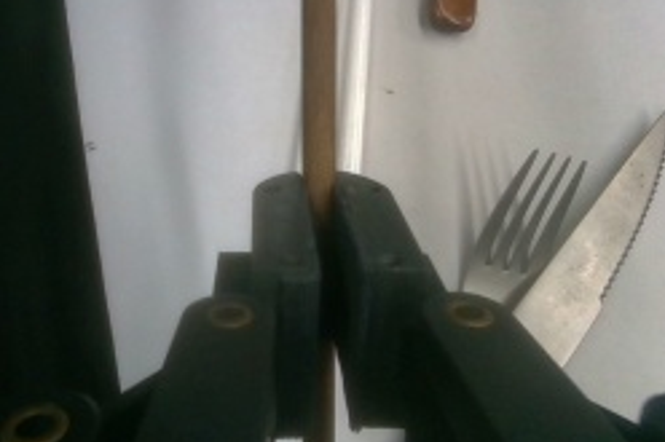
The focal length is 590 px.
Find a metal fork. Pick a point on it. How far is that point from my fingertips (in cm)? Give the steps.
Where the fingertips would meet: pixel (310, 213), depth ≈ 11.2 cm
Metal fork: pixel (513, 253), depth ≈ 18.7 cm
Forward = object depth − fingertip depth = 18.7 − 11.2 = 7.5 cm
Right of the fingertips ≈ 7.1 cm
Down from the fingertips ≈ 1.7 cm
Straight-line distance = √(forward² + right² + down²) = √(7.5² + 7.1² + 1.7²) = 10.5 cm
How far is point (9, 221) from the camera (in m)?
0.188
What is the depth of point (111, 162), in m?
0.178
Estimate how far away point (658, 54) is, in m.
0.205
